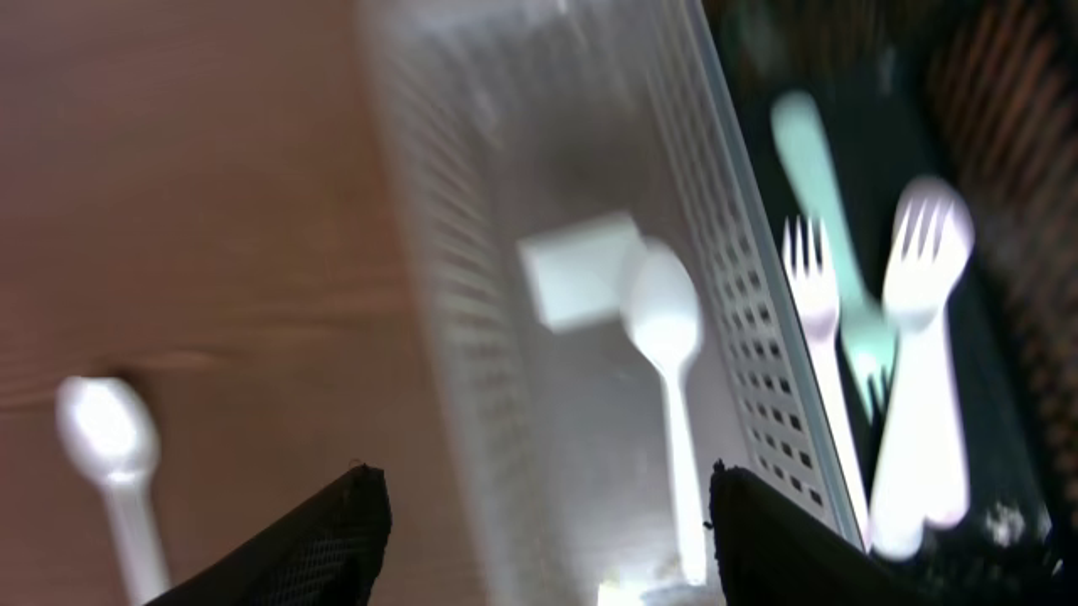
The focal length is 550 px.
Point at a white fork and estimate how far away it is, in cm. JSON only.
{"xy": [811, 271], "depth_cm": 26.6}
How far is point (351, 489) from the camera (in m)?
0.083
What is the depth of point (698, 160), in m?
0.255
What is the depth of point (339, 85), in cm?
32.2
